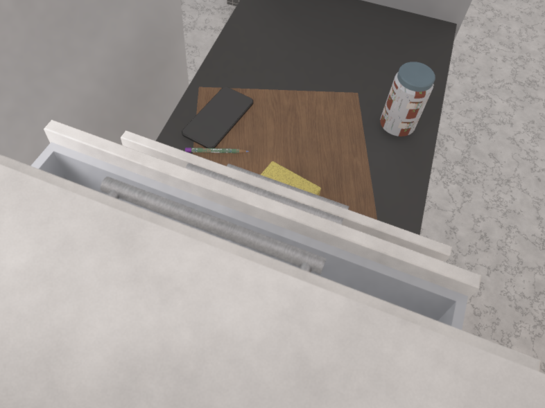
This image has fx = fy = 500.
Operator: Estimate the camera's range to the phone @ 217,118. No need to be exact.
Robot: Close to 101 centimeters.
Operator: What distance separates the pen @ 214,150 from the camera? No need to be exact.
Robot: Somewhere near 97 centimeters.
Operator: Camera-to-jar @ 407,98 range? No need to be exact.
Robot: Around 94 centimeters.
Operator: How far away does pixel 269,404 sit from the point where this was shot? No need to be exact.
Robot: Its depth is about 21 centimeters.
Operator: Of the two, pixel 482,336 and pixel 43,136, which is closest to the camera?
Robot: Pretty sure it's pixel 43,136.
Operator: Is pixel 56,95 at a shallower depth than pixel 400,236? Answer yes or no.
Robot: No
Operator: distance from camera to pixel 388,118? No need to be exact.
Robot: The depth is 100 centimeters.
